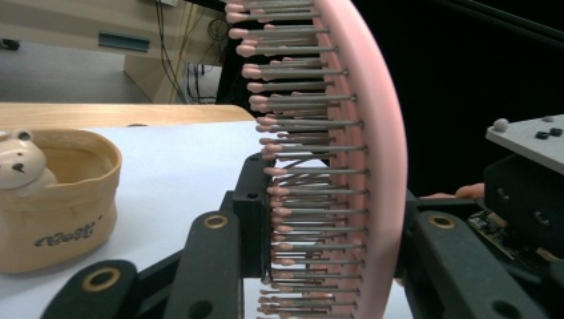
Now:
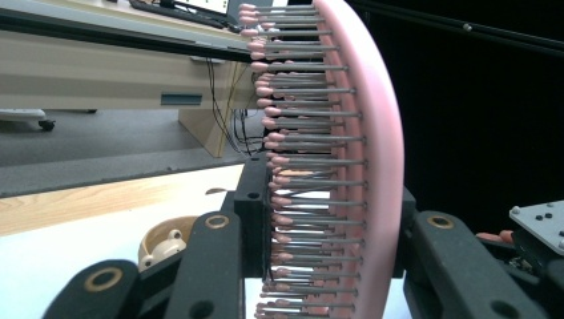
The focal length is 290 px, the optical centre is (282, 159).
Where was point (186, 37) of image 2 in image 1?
out of view
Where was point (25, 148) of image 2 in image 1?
out of view
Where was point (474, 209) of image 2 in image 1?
[417, 178]
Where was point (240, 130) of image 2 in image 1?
[193, 88]
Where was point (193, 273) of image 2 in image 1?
on the gripper
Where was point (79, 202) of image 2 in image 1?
out of view
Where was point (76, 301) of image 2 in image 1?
on the gripper
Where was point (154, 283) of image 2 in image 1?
on the gripper
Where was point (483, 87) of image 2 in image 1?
[440, 57]
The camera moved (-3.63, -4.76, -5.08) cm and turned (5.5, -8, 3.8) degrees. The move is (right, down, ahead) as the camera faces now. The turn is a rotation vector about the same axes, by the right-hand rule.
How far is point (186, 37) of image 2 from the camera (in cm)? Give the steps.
Match in image 1: out of view, so can't triangulate
Depth: about 131.0 cm
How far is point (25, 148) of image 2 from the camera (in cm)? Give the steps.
Match in image 1: out of view, so can't triangulate
Depth: about 138.5 cm
